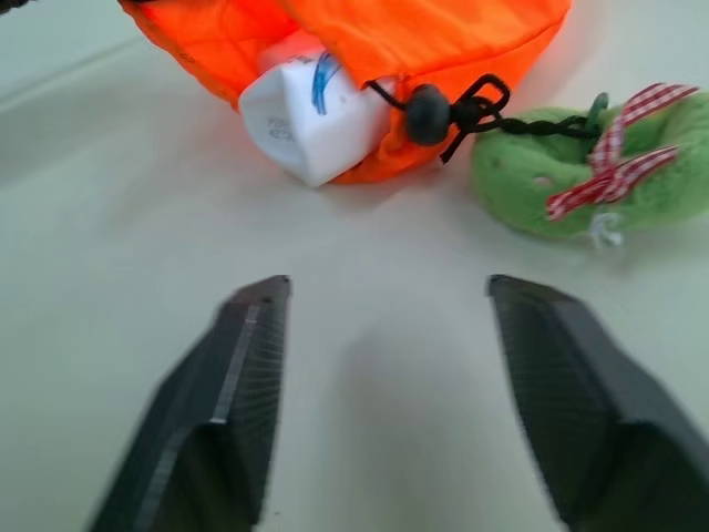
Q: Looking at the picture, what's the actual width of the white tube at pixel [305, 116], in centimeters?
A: 4.5 centimeters.
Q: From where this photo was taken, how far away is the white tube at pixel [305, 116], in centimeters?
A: 14.3 centimeters.
